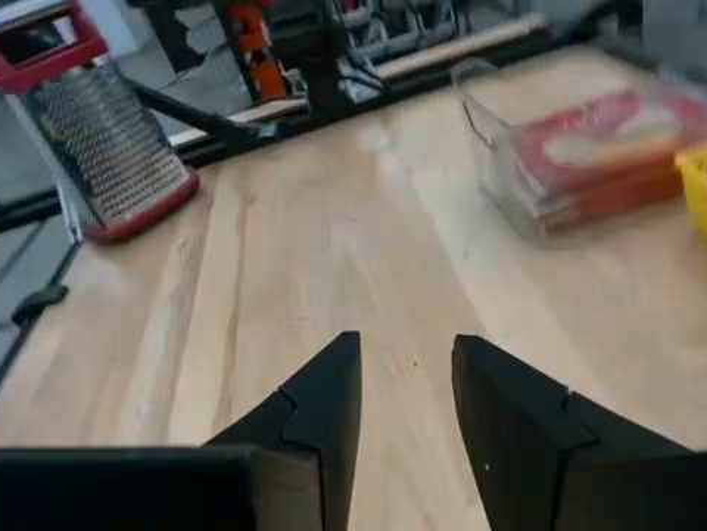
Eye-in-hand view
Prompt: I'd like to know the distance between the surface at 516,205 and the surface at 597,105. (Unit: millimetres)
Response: 132

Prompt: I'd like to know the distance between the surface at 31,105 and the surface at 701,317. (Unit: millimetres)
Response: 624

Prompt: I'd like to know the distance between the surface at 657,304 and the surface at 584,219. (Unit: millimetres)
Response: 92

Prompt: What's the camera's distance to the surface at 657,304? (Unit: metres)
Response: 0.31

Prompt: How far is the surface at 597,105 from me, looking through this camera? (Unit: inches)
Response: 17

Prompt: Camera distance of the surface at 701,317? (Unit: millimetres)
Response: 291

